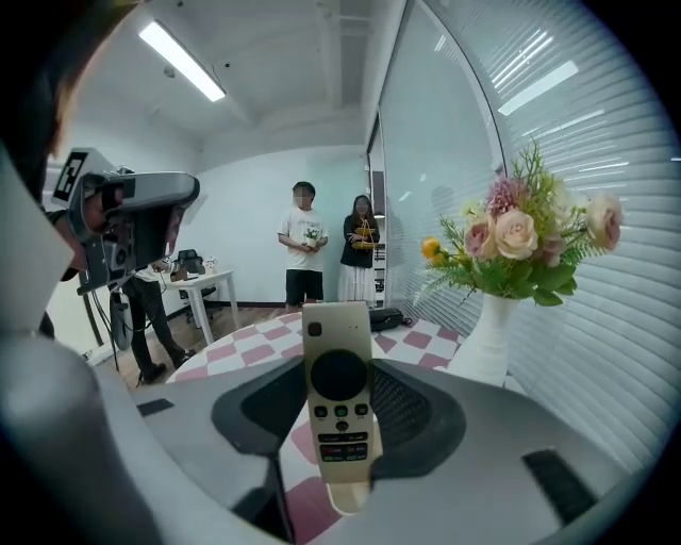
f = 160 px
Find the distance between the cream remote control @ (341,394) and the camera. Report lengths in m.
Roughly 0.09 m from the viewpoint.
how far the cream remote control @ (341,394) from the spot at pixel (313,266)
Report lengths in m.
Somewhere around 1.57 m.
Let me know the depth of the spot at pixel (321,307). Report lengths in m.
The depth is 0.10 m.
